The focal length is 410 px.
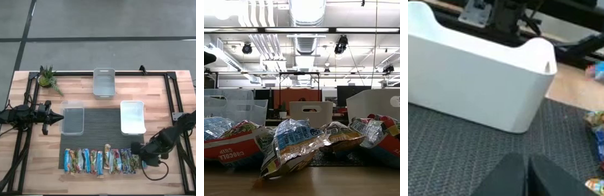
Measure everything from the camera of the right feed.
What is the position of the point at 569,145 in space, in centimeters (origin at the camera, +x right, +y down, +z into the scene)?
(7.6, 5.7, 49.1)

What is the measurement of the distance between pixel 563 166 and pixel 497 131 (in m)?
0.085

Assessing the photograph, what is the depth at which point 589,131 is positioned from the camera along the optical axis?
542 millimetres

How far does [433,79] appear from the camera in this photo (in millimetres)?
441

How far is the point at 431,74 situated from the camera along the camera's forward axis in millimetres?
438

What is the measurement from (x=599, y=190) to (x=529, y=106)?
0.402ft

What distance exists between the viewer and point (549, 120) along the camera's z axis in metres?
0.532

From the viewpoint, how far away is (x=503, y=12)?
2.450ft

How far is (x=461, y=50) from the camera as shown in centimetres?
41.9

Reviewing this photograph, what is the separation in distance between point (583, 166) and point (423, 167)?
186mm

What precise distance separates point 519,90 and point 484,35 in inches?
12.52

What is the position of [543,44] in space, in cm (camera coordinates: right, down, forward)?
(4.8, -6.9, 52.4)

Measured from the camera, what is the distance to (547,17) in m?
1.049

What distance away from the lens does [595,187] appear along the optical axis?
388 mm

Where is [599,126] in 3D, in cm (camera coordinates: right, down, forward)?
(11.7, 3.6, 51.2)

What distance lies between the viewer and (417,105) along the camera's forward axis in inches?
18.17
